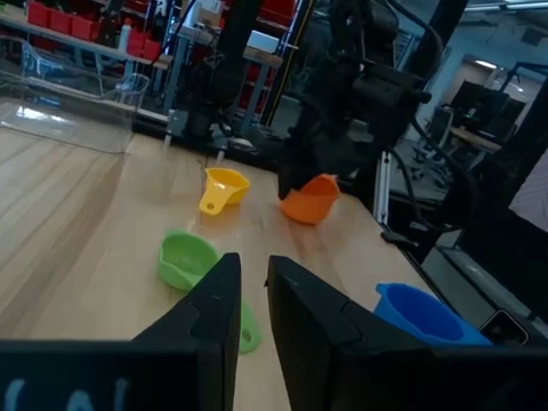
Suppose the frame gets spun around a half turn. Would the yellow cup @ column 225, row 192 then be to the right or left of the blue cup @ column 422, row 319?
right
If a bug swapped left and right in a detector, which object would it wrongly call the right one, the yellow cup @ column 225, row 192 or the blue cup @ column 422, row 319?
the yellow cup
